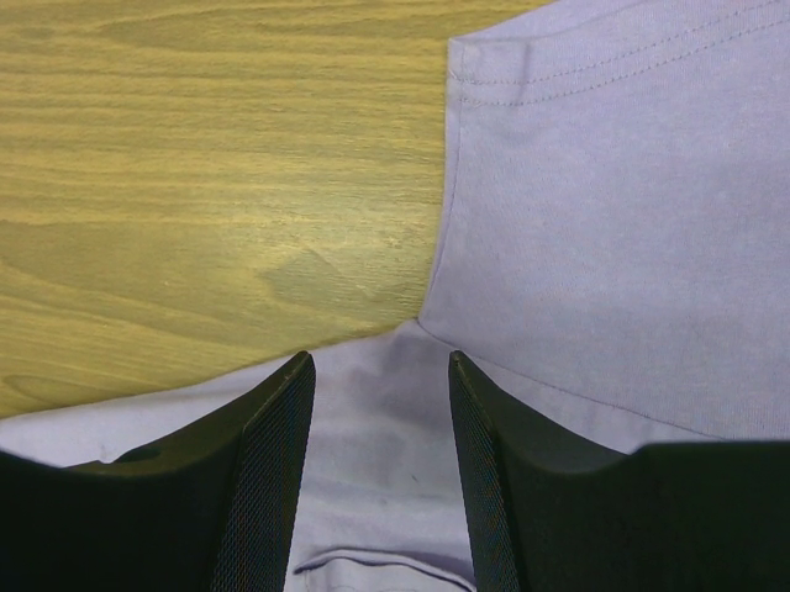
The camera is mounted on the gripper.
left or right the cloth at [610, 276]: right
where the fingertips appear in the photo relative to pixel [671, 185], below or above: below
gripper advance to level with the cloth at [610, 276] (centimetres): 3
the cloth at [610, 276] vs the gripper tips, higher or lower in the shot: higher
